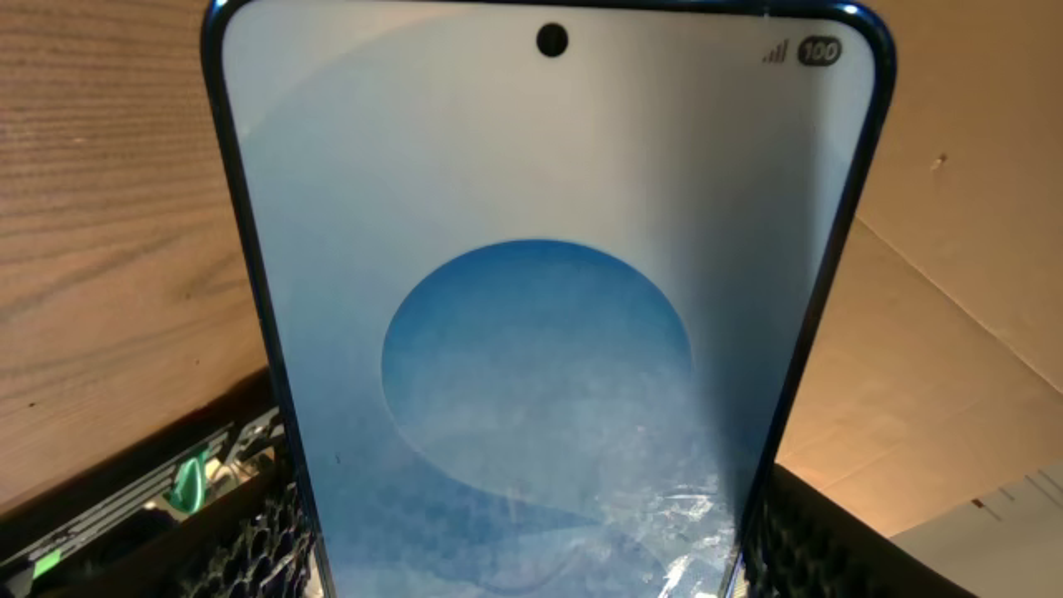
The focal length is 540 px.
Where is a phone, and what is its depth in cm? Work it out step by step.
Pixel: (548, 180)
Opposite edges: (256, 299), (824, 299)
Apparent span = 824 - 256 = 568 px
Actual span ≈ 7.7 cm
Distance = focal length · actual span / apparent span = 540 · 7.7 / 568 = 7.3 cm
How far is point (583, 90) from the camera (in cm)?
6.2
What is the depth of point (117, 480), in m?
0.351
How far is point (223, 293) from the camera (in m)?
0.300
